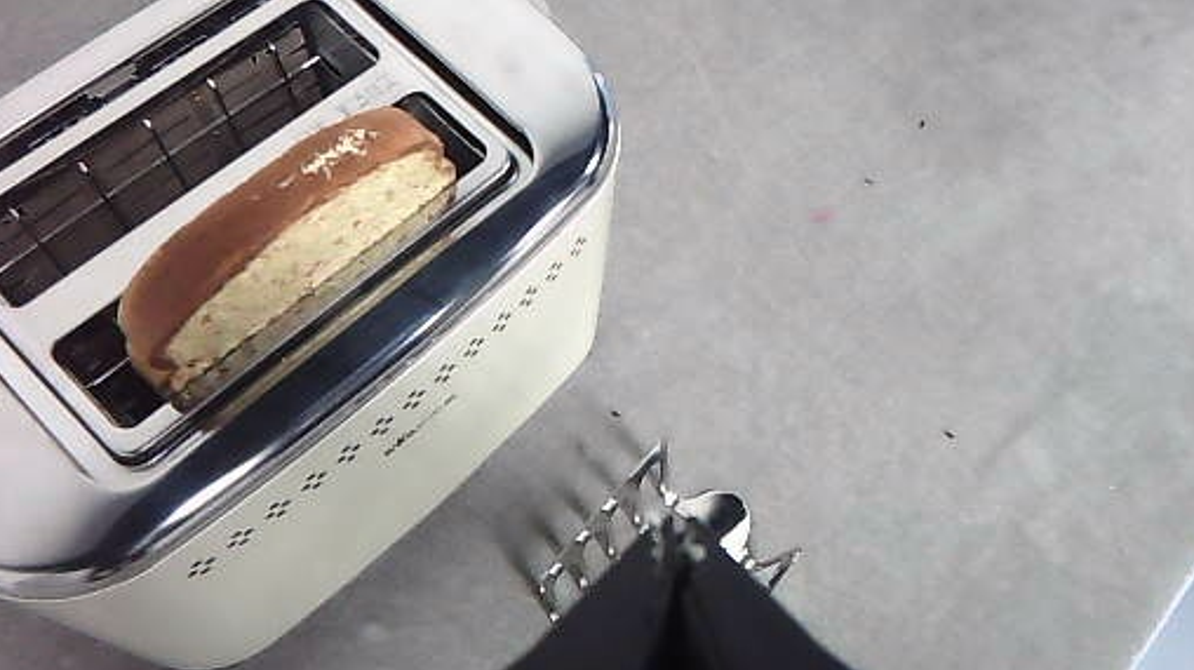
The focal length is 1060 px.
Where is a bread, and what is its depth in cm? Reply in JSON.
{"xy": [278, 243], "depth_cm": 28.1}
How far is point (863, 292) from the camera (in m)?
0.558
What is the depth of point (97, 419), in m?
0.308
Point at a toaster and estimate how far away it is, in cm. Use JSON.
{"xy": [175, 534], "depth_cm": 30.4}
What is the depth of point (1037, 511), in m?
0.517
